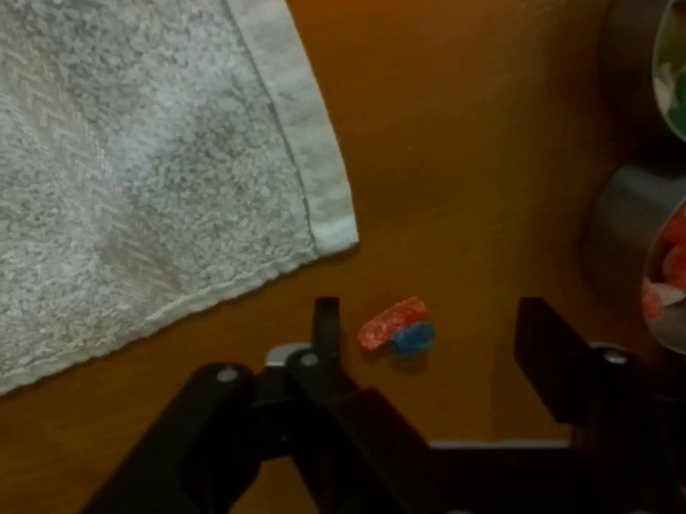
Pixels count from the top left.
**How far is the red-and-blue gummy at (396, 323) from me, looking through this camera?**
I'd estimate 19 centimetres.

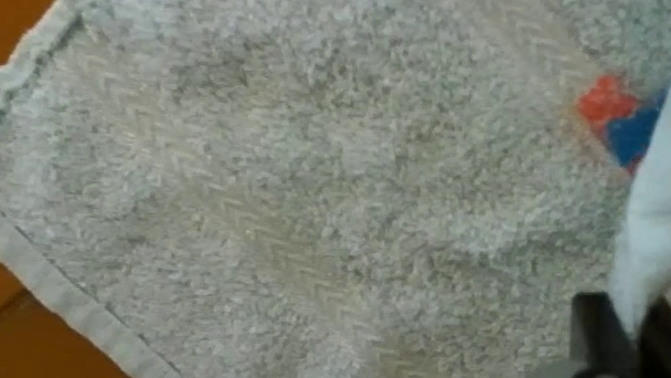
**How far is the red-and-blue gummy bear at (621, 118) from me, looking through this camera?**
I'd estimate 21 centimetres.

